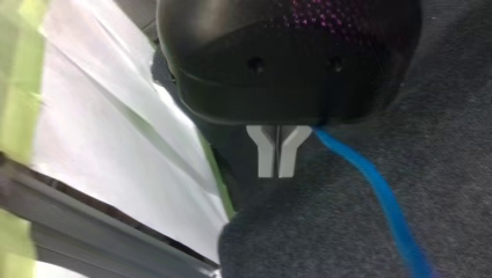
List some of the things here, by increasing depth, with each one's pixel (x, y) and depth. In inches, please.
- gray metal rail: [70, 233]; 10.9 in
- white sheet: [105, 130]; 16.3 in

